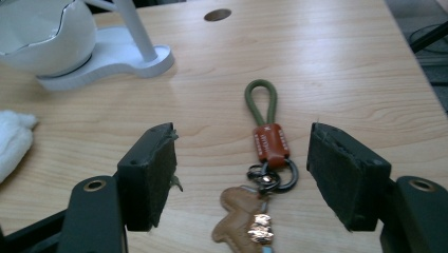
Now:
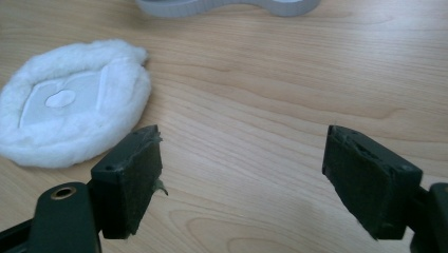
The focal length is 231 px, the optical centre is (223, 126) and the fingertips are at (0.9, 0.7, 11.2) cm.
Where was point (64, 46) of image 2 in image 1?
out of view
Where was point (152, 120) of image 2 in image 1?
[29, 169]
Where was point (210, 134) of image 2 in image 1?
[73, 170]
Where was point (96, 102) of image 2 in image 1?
out of view
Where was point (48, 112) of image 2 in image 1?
out of view
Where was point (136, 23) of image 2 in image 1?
[36, 98]
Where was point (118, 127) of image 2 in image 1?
out of view
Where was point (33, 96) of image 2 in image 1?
out of view
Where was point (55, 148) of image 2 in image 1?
out of view
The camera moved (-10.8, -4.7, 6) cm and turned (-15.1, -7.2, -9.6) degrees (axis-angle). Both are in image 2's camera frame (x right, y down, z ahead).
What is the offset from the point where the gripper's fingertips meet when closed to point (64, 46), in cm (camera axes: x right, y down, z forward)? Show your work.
Match in image 1: out of view, so can't triangulate
Depth by eye ≈ 22.0 cm
Right of the camera ≈ -15.3 cm
Down from the camera ≈ -7.7 cm
From the fingertips = (right, down, depth) − fingertips = (-15.3, -7.7, 22.0) − (0.9, 0.7, 11.2) = (-16.2, -8.4, 10.8) cm
If I closed now, would that point be between the fingertips? no
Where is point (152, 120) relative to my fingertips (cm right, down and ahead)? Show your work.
Match in image 1: (29, 169)
Lens distortion: small
Corrected for the turn = (29, 169) rotated by (15.1, 7.2, 9.6) degrees = (74, 79)
Shift in x = 74 − 152 = -78 px
Pixels from centre = 74 − 223 = -149 px
Depth = (focal length × move right − pixels from centre × move ahead) ÷ shift = (231 × (-10.8) − (-149) × 6) ÷ (-78) = (-2494.8 − (-894)) ÷ (-78) = -1600.8 ÷ (-78) = 20.5 cm
Right of the camera = (x − centre x) × depth ÷ focal length = (152 − 223) × 20.5 ÷ 231 = -6.3 cm
Down from the camera = (y − centre y) × depth ÷ focal length = (120 − 126) × 20.5 ÷ 231 = -0.5 cm
From the fingertips = (right, down, depth) − fingertips = (-6.3, -0.5, 20.5) − (0.9, 0.7, 11.2) = (-7.2, -1.2, 9.3) cm
If I closed now, would that point be between the fingertips? no
